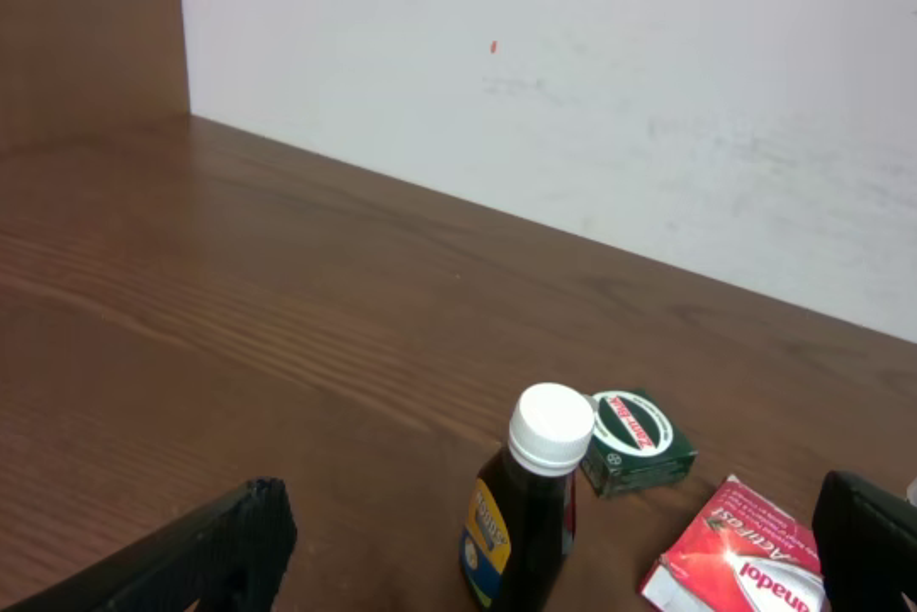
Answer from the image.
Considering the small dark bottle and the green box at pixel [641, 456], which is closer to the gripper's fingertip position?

The small dark bottle

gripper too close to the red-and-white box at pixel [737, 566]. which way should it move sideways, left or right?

Left

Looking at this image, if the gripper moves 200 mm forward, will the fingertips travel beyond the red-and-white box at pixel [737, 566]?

Yes

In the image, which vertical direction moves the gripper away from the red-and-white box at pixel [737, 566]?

Up

